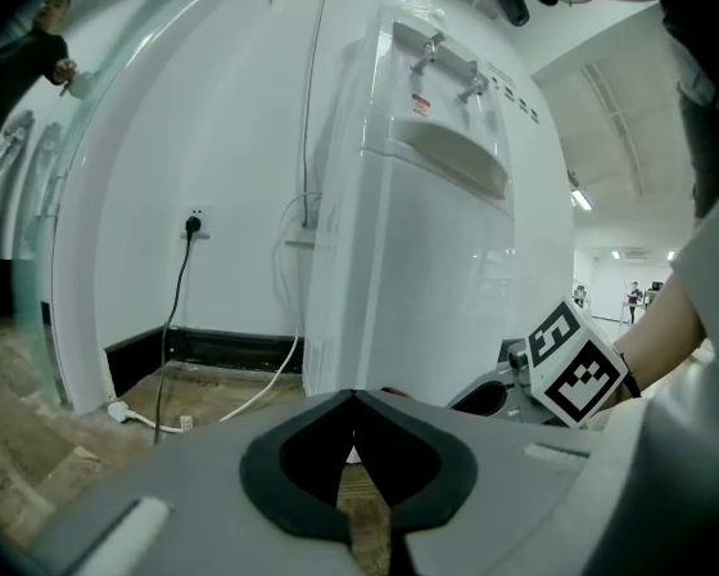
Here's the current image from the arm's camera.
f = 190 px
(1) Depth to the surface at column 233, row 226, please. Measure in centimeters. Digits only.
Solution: 41.3
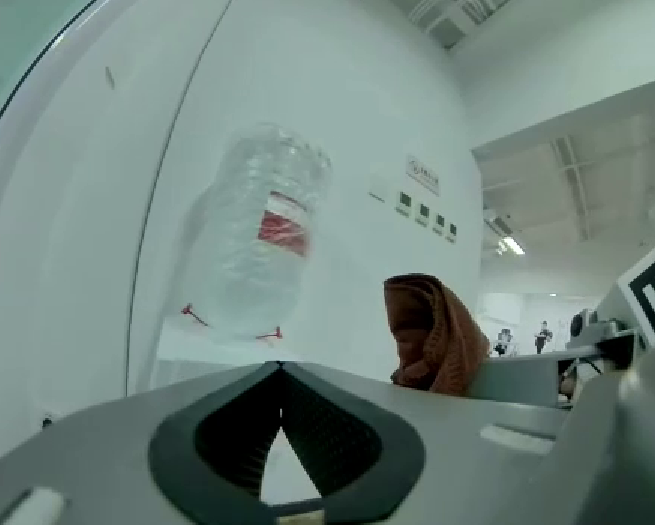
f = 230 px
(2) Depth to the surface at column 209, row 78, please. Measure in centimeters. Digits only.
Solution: 53.8
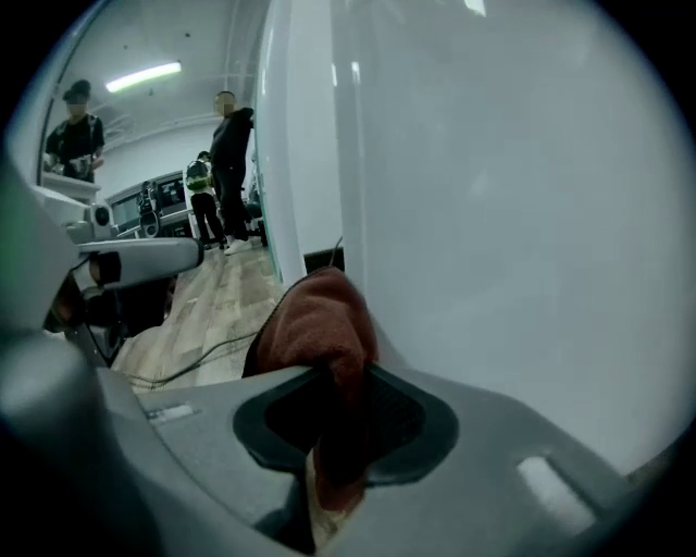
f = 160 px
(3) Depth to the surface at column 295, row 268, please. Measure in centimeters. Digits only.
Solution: 54.2
